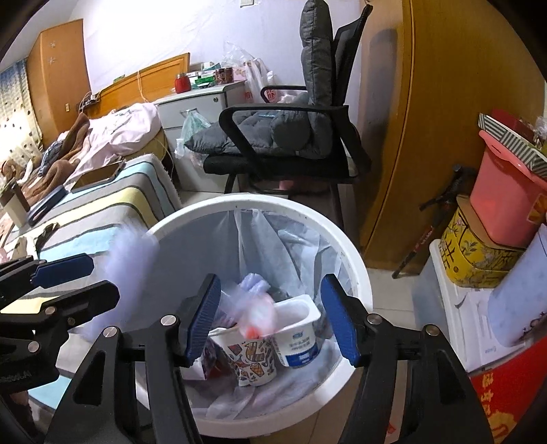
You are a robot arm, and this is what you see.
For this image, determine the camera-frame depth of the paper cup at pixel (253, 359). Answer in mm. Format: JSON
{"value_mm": 187}
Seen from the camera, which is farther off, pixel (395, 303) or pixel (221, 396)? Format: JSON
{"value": "pixel (395, 303)"}
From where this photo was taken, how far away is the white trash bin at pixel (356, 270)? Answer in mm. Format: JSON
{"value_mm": 161}
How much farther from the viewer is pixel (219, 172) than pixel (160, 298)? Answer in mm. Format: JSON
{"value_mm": 389}
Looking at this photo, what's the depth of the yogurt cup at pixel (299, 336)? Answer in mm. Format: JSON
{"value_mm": 184}
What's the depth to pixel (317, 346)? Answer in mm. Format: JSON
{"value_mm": 192}
